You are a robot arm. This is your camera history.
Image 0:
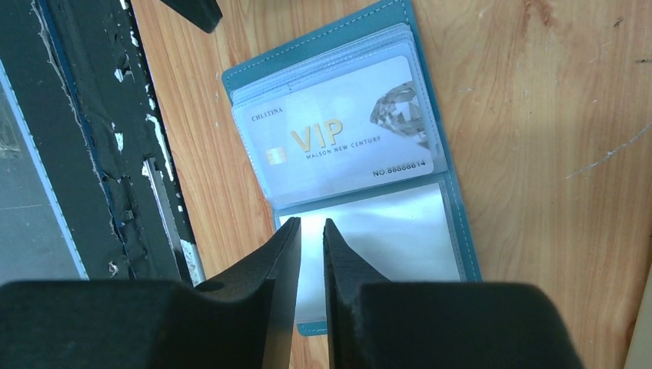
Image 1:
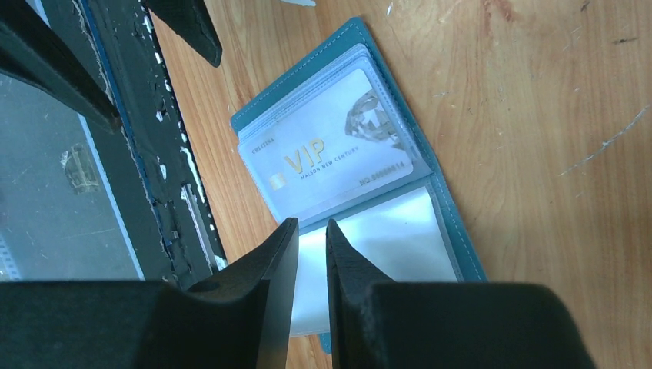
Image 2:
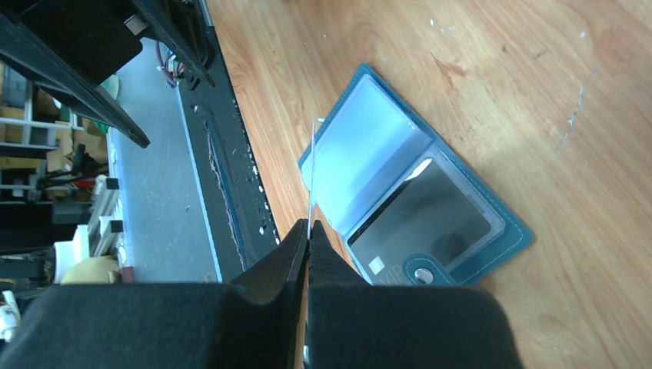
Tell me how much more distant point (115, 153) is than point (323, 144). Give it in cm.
55

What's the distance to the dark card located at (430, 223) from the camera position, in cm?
19

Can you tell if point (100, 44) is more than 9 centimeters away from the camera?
Yes.

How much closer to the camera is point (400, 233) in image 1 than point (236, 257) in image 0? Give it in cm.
6

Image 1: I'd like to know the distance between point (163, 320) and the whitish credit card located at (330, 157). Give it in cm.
14

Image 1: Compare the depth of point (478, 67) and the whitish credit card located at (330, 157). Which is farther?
whitish credit card located at (330, 157)

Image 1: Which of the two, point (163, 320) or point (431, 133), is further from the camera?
point (431, 133)

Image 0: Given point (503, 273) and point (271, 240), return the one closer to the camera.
point (271, 240)

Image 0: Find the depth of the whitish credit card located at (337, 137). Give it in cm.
16

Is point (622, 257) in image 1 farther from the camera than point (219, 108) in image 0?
No.

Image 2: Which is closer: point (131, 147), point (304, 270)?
point (304, 270)

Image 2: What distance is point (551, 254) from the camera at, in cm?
16

